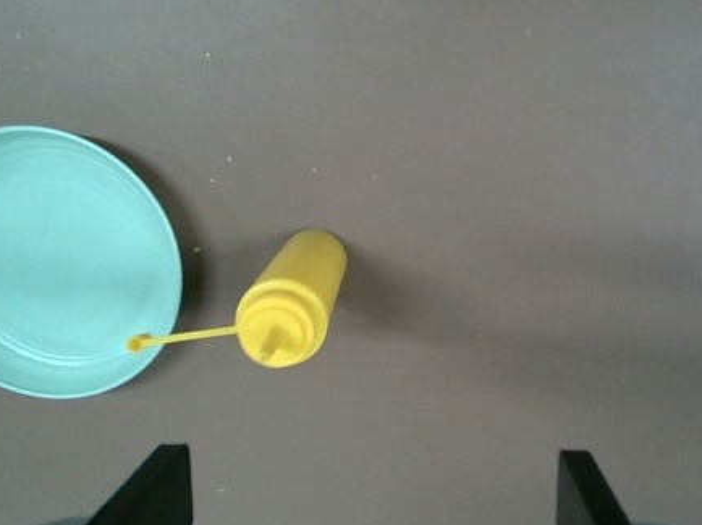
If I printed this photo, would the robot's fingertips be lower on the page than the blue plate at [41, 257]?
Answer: Yes.
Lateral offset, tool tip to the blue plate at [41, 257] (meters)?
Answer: Left 0.267 meters.
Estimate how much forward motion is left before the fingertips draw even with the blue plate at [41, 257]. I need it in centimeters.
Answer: 30.0 centimeters.
